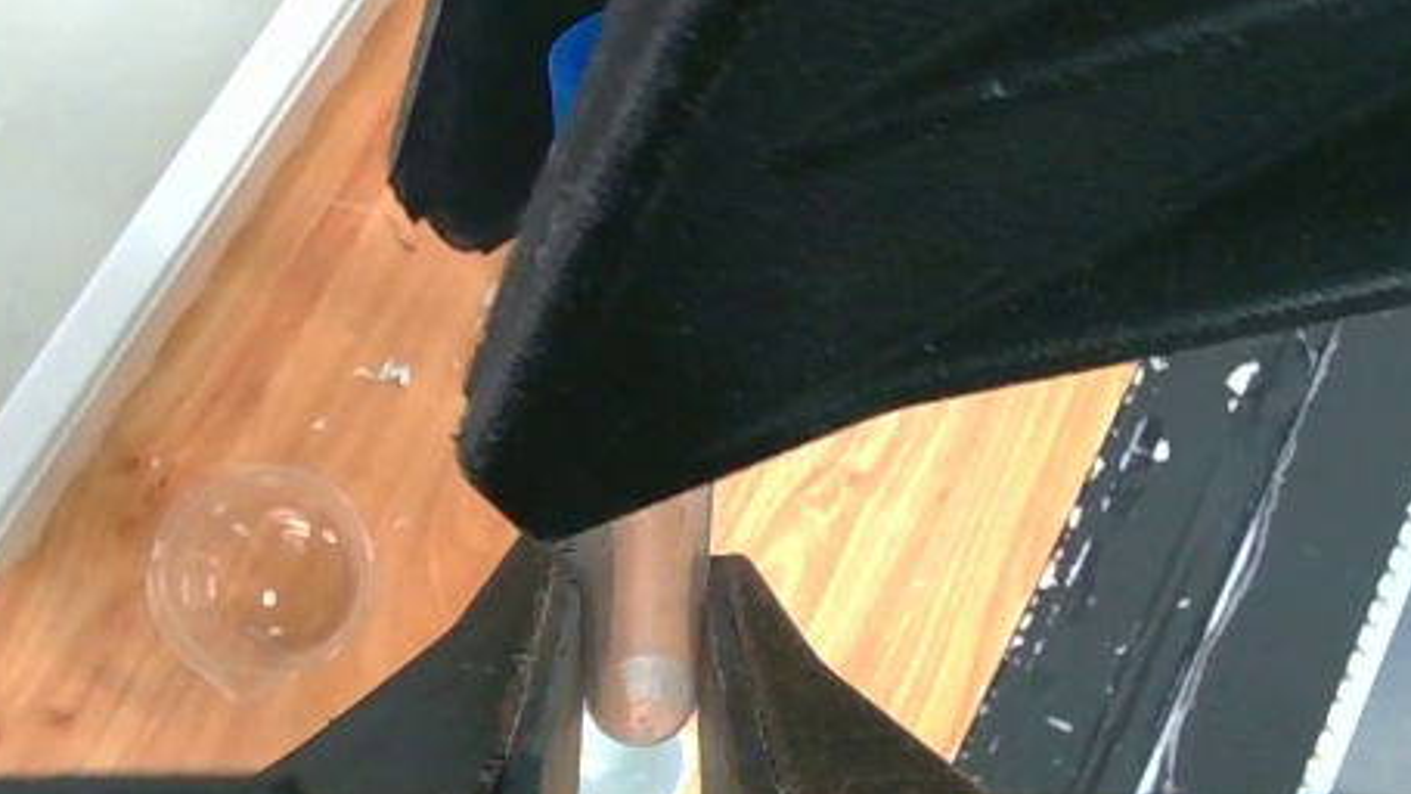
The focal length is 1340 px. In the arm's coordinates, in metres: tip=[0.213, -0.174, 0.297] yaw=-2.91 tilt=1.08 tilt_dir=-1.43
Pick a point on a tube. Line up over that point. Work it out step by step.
Tube: pixel (646, 652)
Where the gripper would land: (644, 568)
Gap right in the image: about -0.002 m
Gap up in the image: about -0.009 m
Image right, in the arm's axes = (cos(yaw), sin(yaw)) = (cos(-2.91), sin(-2.91)) = (-0.973, -0.230)
Image up, in the arm's axes = (-sin(yaw), cos(yaw)) = (0.230, -0.973)
Move = gap right * image right + gap up * image up = -0.002 * (-0.973, -0.230) + (-0.009) * (0.230, -0.973) = (0.000, 0.009) m
Target = tip + move = (0.213, -0.174) + (0.000, 0.009) = (0.213, -0.165) m
Length of the move = sqrt(0.000^2 + 0.009^2) = 0.009 m
Already lined up (within 0.02 m)? 0.009 < 0.02, so yes
